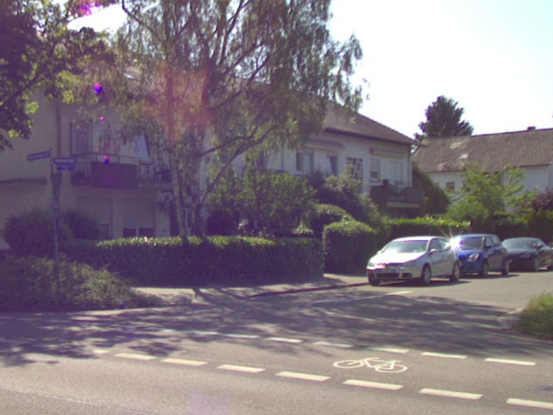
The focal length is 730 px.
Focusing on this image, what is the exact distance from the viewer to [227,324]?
12.2m

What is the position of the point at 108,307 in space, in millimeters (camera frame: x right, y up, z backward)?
(-3625, -2120, -15508)

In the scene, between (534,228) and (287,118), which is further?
(534,228)

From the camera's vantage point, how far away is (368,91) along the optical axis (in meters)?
22.8

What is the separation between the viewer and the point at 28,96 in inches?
845

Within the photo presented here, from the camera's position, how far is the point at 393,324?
1277 cm

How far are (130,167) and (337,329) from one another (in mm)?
16056

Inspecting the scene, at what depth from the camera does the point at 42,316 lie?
44.9ft

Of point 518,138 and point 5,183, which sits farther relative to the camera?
point 518,138

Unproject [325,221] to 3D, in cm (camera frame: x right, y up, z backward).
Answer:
(176, -53, -2937)

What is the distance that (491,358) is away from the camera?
31.0ft

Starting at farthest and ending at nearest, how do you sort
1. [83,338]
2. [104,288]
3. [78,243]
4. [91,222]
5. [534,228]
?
[534,228] → [91,222] → [78,243] → [104,288] → [83,338]

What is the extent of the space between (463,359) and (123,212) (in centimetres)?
2021

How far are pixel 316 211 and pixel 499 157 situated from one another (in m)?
47.5

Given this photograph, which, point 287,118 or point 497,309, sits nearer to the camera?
point 497,309

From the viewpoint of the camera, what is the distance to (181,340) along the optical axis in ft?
33.3

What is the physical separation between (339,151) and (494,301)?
23.2 m

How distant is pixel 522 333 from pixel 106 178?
16290mm

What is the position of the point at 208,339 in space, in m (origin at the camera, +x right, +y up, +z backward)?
(-0.95, -1.80, -10.24)

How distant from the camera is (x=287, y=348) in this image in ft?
31.4

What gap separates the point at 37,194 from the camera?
24785 millimetres

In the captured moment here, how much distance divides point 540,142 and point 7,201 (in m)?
55.0

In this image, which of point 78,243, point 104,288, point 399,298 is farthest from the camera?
point 78,243
